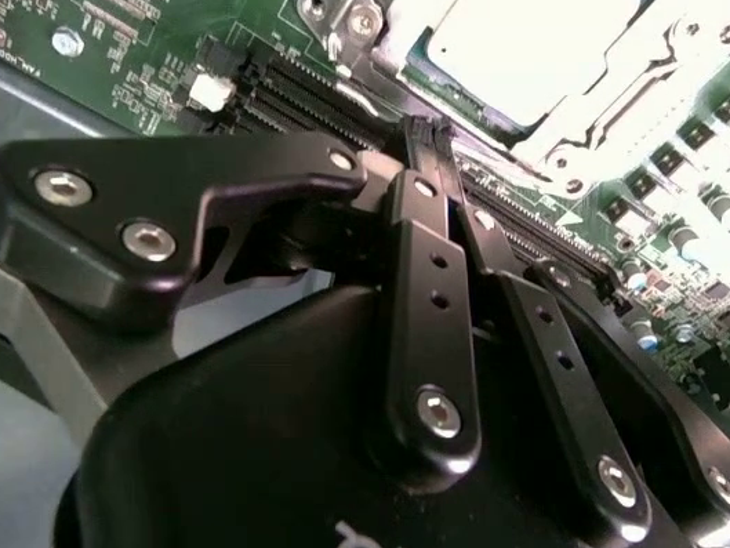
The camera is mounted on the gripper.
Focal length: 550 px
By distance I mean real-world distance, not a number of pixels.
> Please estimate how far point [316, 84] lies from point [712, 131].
114 mm
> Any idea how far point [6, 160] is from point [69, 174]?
8 mm
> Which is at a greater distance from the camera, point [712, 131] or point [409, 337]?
Point [712, 131]
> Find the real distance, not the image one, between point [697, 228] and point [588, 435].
132 mm
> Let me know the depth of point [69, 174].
77 mm
